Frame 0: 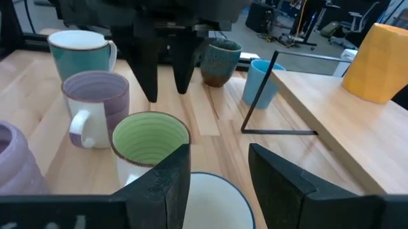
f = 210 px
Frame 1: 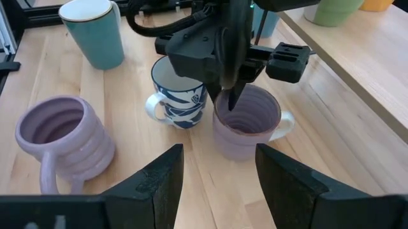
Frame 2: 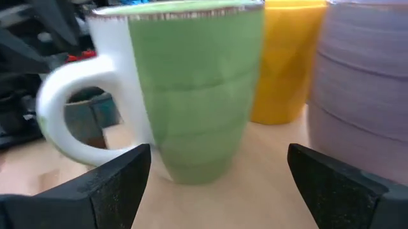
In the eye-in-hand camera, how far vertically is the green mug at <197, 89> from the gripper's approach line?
1.4 in up
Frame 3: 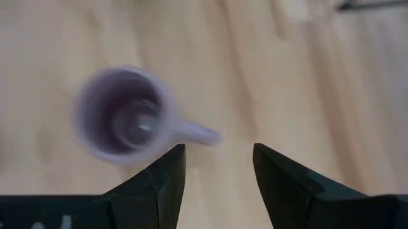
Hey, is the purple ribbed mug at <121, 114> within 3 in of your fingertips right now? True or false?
False
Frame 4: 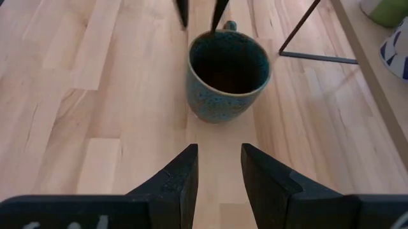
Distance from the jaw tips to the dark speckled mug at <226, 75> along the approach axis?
8.2 in
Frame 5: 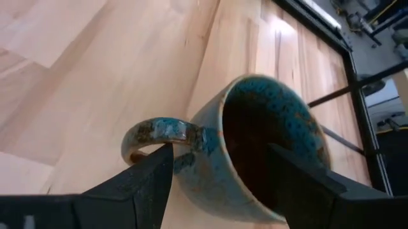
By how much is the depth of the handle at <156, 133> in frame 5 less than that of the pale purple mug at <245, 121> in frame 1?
8.7 in
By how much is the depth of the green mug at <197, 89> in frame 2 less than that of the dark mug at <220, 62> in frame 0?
16.3 in
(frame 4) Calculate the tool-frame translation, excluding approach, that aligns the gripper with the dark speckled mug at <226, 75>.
0.9 in right, 0.2 in up
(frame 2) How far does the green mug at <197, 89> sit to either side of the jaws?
0.5 in left
